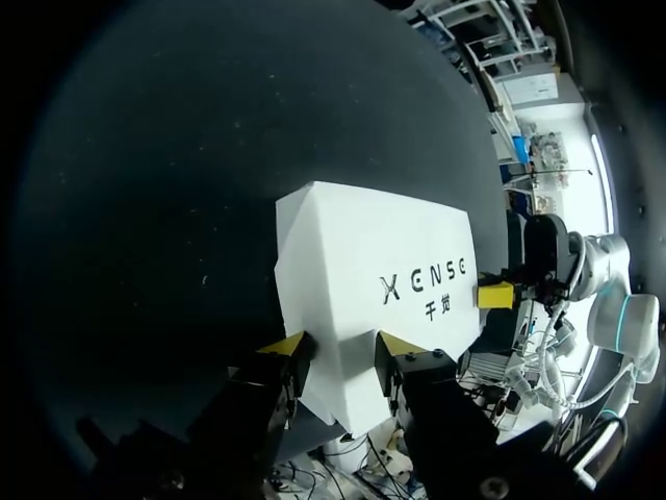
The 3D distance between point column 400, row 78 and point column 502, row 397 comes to 213.7 cm.
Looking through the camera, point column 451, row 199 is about 26.8 cm away.
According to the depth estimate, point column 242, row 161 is 11.4 cm from the camera.
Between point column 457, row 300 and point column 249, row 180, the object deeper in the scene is point column 457, row 300.
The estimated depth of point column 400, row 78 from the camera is 21.2 cm.
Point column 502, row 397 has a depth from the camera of 119.1 cm.
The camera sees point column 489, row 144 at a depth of 46.6 cm.
